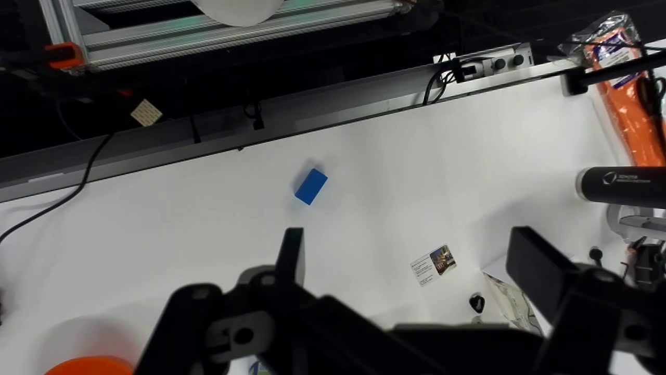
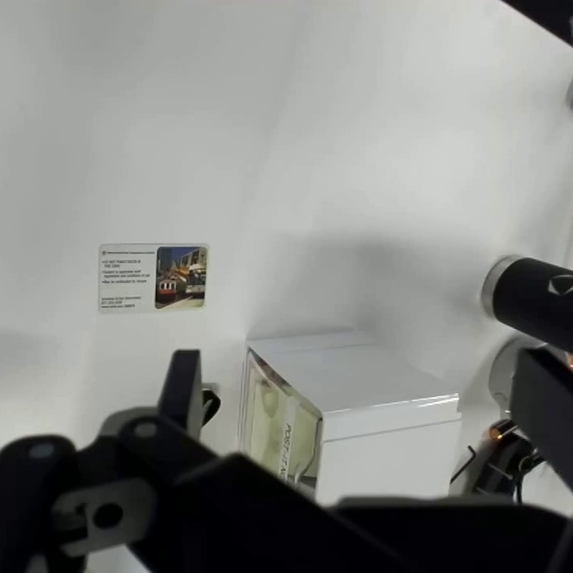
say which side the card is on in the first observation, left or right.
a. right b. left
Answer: a.
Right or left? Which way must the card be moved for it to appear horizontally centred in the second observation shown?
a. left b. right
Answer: b.
